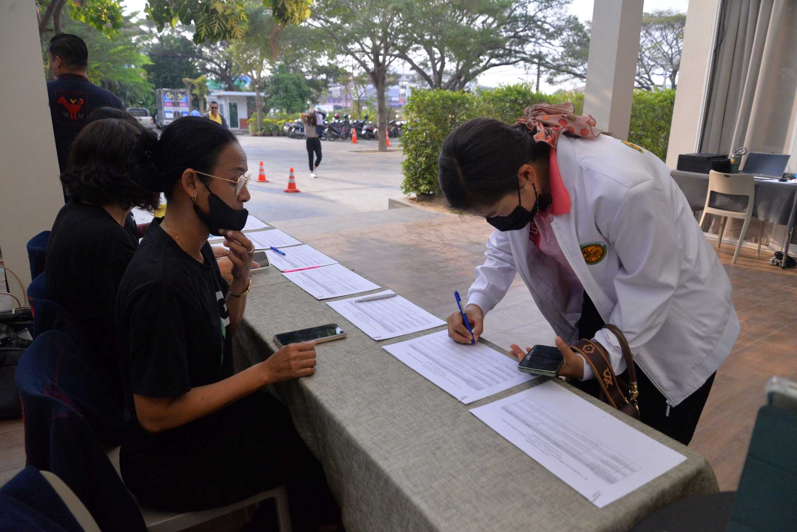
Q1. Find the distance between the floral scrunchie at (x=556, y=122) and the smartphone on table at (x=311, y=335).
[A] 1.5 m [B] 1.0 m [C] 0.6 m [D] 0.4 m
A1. C

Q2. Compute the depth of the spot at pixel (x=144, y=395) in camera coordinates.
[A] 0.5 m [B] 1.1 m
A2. B

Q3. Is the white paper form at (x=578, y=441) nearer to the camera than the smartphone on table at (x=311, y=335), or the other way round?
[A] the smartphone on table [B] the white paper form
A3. B

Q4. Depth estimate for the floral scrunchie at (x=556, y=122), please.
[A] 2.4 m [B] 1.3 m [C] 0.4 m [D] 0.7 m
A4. B

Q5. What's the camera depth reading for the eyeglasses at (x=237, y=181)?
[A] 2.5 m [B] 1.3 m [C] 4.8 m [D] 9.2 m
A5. B

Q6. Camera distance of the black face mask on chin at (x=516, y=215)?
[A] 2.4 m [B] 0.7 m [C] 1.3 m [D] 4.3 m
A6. C

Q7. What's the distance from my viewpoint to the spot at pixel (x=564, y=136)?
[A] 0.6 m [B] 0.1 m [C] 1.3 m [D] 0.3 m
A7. C

